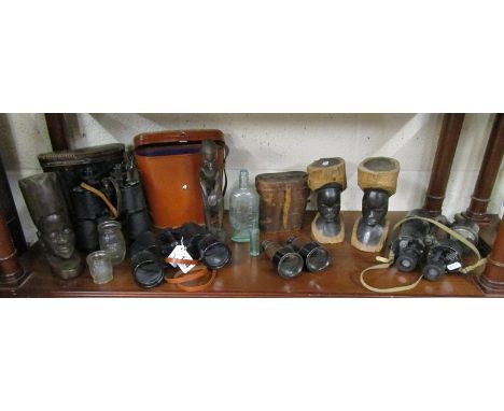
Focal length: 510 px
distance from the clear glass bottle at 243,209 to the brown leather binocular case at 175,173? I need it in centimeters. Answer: The 3D distance between the clear glass bottle at 243,209 and the brown leather binocular case at 175,173 comes to 18.4 cm.
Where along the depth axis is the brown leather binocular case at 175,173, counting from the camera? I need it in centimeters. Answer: The brown leather binocular case at 175,173 sits 119.9 cm from the camera.
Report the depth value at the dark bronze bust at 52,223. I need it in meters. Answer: The distance from the camera to the dark bronze bust at 52,223 is 1.044 m.
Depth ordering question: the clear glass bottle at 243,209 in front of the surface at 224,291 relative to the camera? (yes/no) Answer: No.
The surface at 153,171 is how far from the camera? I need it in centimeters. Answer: The estimated depth of the surface at 153,171 from the camera is 118.3 cm.
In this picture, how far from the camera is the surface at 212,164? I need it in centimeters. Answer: Along the camera's viewing axis, the surface at 212,164 is 112.9 cm out.
